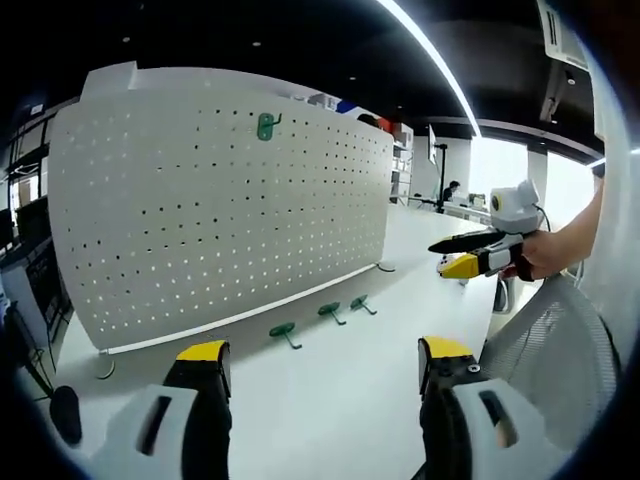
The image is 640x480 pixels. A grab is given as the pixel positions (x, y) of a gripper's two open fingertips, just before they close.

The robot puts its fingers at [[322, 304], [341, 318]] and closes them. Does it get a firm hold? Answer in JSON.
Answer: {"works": true}

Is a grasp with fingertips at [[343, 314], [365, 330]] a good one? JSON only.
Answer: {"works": false, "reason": "misses"}

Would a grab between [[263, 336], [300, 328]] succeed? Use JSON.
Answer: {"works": true}

